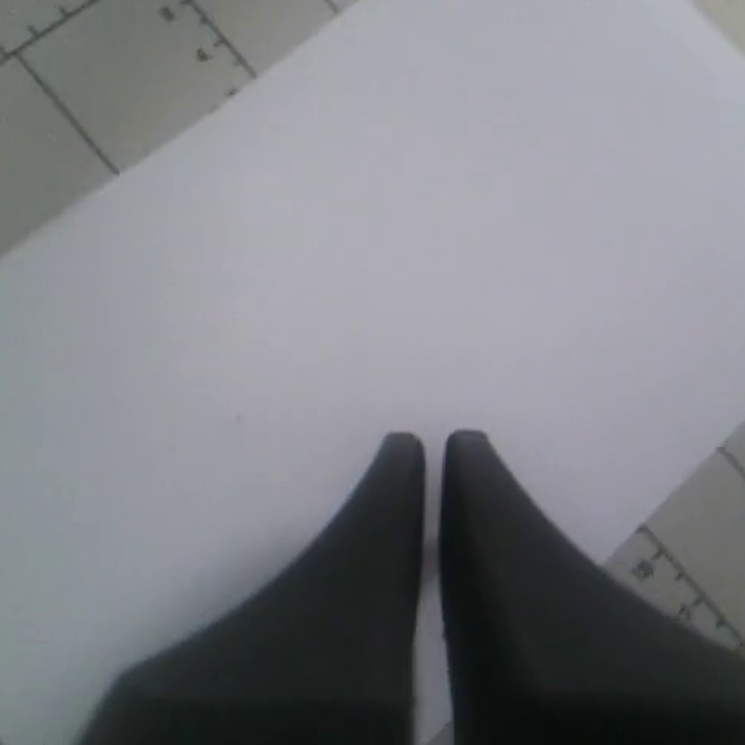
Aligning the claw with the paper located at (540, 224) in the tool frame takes 0.7 inches to the right and 1.5 inches up.
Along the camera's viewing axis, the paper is 6.1 inches out.
